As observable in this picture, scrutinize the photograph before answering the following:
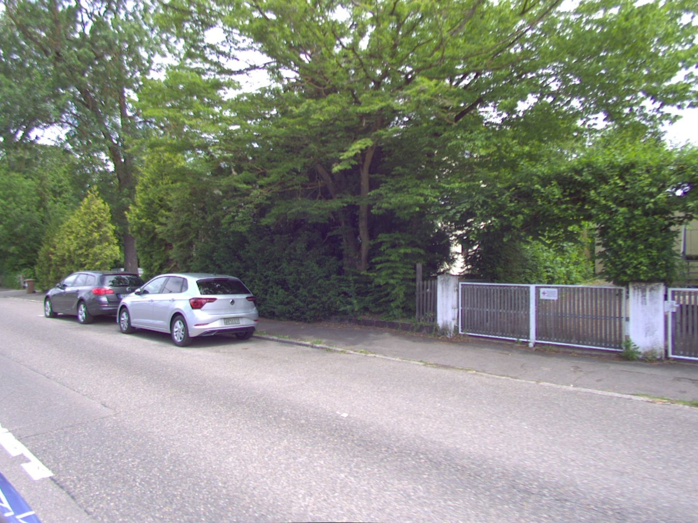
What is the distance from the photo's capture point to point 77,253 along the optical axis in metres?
22.5

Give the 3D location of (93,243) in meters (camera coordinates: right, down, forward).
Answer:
(-13.42, -0.90, 22.46)

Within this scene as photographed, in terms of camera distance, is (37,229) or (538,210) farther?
(37,229)

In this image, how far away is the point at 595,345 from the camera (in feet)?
27.0

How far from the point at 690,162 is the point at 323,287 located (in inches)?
303

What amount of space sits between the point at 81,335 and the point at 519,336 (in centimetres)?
955

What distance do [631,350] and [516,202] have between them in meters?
3.01

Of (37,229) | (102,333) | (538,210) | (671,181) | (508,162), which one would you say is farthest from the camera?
(37,229)

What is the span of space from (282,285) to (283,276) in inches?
22.7

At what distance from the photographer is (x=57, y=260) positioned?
25140 mm

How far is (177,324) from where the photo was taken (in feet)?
28.1

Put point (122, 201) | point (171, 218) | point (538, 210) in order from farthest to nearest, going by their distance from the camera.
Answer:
point (122, 201)
point (171, 218)
point (538, 210)

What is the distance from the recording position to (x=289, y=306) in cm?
1167

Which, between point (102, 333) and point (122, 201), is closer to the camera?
point (102, 333)

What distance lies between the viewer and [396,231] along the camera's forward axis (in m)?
10.6

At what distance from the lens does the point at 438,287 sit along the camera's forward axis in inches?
376

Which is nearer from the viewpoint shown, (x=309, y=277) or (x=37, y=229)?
(x=309, y=277)

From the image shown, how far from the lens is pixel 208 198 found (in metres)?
15.3

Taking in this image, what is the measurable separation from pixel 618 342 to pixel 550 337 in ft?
3.53

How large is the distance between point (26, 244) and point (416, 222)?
36785 mm

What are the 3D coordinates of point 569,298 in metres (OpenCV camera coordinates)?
(3.92, 0.65, 7.88)

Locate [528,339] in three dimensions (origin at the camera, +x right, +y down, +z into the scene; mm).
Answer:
(3425, 1451, 8427)

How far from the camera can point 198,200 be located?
15601mm
